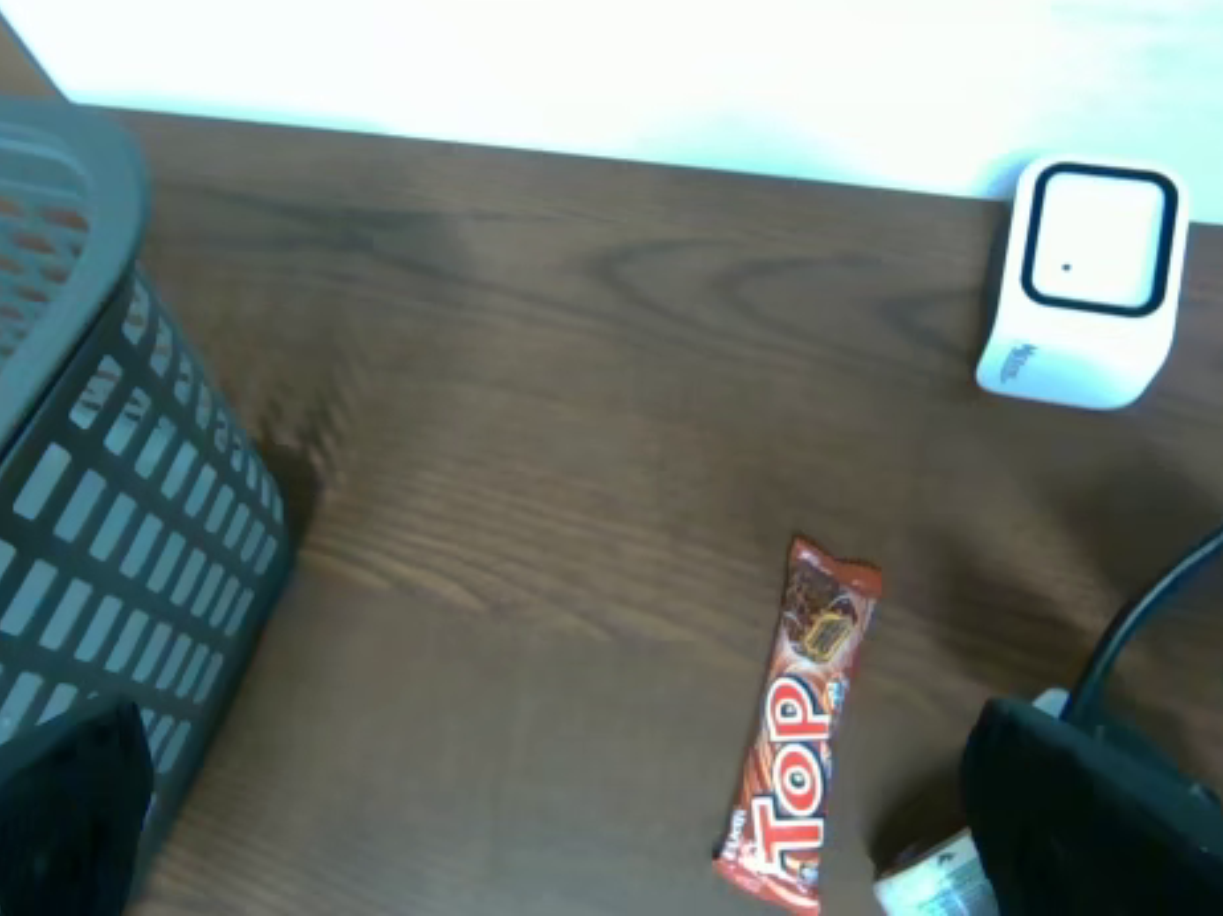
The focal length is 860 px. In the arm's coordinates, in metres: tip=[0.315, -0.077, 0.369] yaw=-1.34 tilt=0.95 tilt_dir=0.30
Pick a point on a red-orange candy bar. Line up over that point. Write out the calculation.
Red-orange candy bar: at (774, 835)
Where the gripper would land: (617, 864)
Offset right in the picture ≈ 0.077 m
Offset up in the picture ≈ 0.013 m
Picture right, in the arm's axes = (cos(yaw), sin(yaw)) = (cos(-1.34), sin(-1.34)) = (0.229, -0.973)
Picture up, in the arm's axes = (-sin(yaw), cos(yaw)) = (0.973, 0.229)
Move = offset right * picture right + offset up * picture up = 0.077 * (0.229, -0.973) + 0.013 * (0.973, 0.229) = (0.030, -0.072) m
Target = tip + move = (0.315, -0.077) + (0.030, -0.072) = (0.345, -0.149) m
Length of the move = sqrt(0.030^2 + (-0.072)^2) = 0.078 m
Lined up before the move (within 0.02 m)? 0.078 >= 0.02, so no
